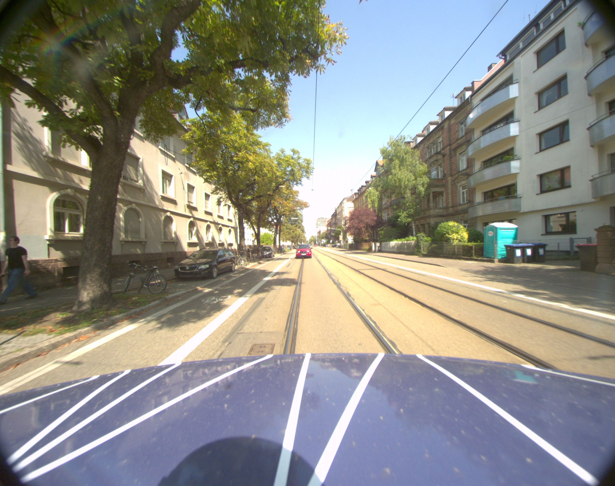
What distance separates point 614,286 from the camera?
22.1ft

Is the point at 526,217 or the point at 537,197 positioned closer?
the point at 537,197

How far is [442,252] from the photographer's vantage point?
17299 millimetres

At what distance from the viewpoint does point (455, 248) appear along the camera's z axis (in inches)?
631

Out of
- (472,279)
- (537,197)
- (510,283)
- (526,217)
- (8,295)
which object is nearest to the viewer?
(8,295)

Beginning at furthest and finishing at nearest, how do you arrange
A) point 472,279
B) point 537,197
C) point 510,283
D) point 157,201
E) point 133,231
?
point 537,197 → point 157,201 → point 133,231 → point 472,279 → point 510,283

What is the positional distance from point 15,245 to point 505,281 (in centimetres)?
1622

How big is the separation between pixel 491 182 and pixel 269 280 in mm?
21221

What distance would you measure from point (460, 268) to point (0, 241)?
18895mm

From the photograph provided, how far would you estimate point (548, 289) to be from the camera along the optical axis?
273 inches

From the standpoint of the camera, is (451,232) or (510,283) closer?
(510,283)

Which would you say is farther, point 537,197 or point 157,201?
point 537,197

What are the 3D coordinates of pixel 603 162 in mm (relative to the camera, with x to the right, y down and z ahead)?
(16263, -4551, 11934)

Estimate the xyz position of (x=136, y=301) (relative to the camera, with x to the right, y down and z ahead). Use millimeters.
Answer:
(-5262, 1703, 6587)

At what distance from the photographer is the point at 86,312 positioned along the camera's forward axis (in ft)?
16.4

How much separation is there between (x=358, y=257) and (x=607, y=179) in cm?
1597

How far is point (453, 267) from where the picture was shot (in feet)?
41.9

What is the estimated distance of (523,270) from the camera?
10.1 m

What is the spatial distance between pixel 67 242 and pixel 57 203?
1656 millimetres

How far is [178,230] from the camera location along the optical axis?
15.9m

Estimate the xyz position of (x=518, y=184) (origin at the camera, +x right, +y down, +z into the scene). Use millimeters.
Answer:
(15931, -4614, 16388)

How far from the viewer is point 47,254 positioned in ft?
25.7

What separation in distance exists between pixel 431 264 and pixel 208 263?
1342 cm
